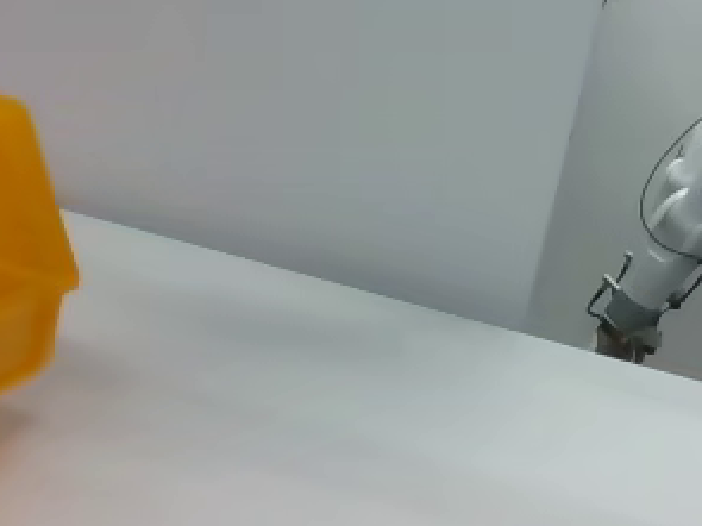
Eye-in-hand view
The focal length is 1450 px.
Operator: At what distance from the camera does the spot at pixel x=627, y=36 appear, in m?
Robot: Roughly 2.477 m from the viewpoint.
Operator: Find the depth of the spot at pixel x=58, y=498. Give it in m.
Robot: Roughly 0.506 m.
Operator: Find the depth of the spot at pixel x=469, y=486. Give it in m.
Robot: 0.594 m from the camera.
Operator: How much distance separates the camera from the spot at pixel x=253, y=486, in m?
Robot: Somewhere near 0.549 m.
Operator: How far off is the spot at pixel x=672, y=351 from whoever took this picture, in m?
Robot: 2.584 m from the camera.
